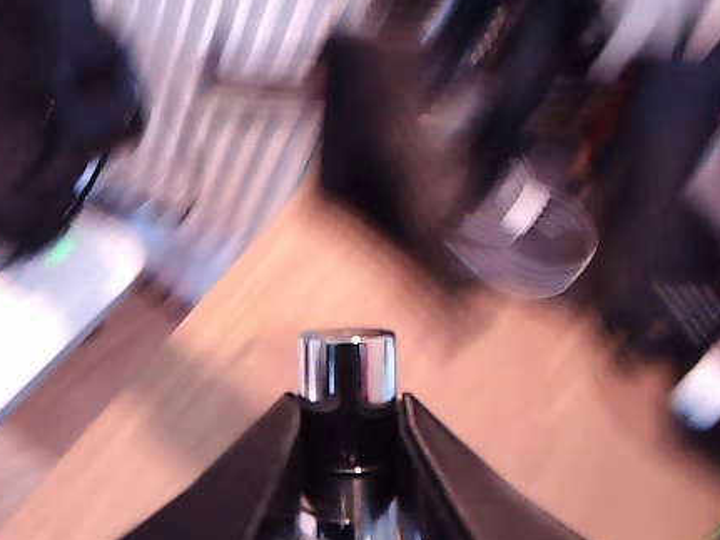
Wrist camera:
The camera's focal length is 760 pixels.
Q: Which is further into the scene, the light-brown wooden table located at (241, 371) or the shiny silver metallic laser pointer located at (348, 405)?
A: light-brown wooden table
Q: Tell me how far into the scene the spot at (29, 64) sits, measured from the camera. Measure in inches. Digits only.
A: 16.1
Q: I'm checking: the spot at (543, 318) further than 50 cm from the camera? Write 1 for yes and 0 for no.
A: 1
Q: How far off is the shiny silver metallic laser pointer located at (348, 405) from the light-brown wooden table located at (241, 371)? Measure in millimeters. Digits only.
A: 421
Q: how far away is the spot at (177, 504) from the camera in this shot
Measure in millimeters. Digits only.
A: 92
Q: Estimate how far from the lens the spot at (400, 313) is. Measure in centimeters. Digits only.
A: 64.4
